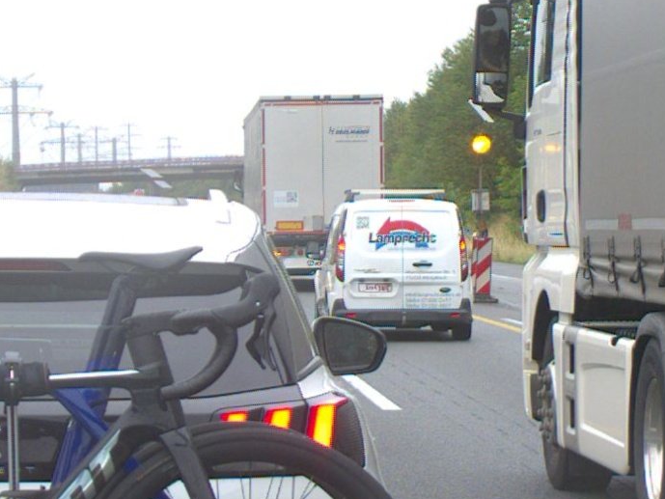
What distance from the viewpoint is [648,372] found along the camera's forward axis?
1584 cm

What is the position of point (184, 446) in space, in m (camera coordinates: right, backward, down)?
(-0.28, -6.16, 0.37)

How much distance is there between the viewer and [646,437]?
16.0m

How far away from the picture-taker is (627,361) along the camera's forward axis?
16404 mm

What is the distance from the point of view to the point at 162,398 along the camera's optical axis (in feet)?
20.3

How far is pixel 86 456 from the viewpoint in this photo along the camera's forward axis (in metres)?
6.39

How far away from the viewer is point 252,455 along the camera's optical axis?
6.39m

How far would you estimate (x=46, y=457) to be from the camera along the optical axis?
6.26 metres

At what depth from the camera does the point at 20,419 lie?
612 centimetres

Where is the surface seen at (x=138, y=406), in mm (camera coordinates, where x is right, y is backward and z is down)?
(-359, -6124, 290)

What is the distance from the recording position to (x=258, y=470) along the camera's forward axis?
20.1 ft
